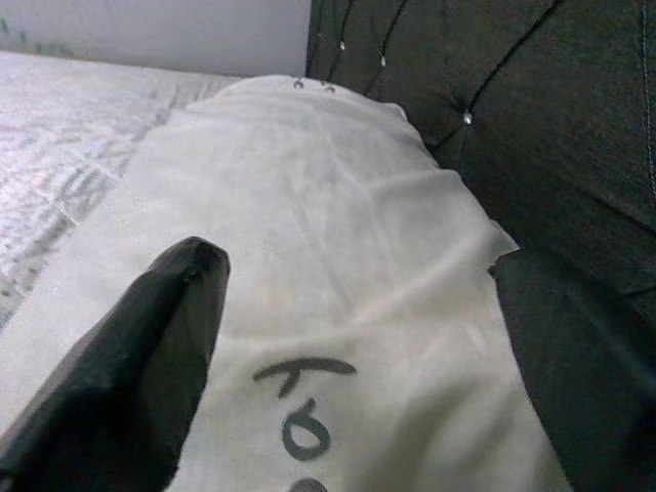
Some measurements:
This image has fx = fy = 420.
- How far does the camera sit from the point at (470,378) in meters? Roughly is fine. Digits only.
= 0.15
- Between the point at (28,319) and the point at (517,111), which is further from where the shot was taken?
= point at (517,111)
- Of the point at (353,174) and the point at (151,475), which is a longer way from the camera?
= point at (353,174)
